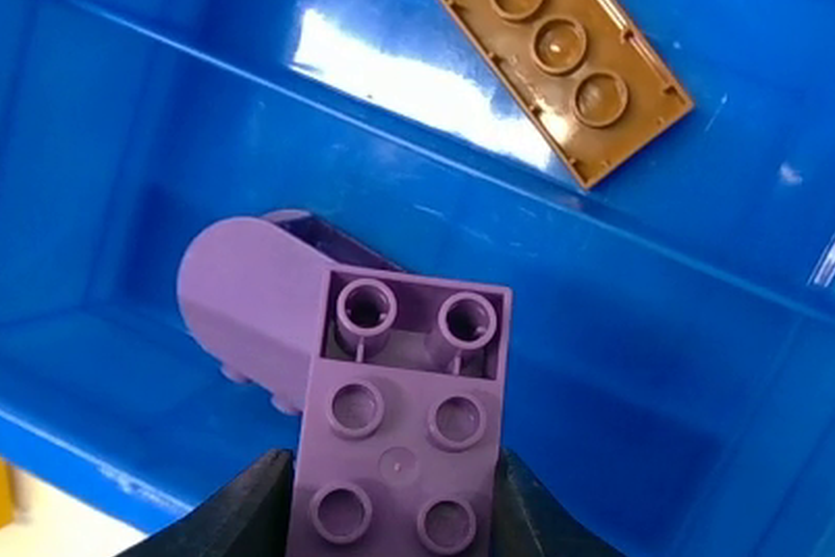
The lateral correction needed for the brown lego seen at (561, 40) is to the right.
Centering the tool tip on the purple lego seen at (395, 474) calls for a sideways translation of 2 mm to the right.
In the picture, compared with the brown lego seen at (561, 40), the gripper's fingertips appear lower.
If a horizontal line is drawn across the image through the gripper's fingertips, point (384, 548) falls below it.
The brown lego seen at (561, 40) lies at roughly 195 mm from the camera.
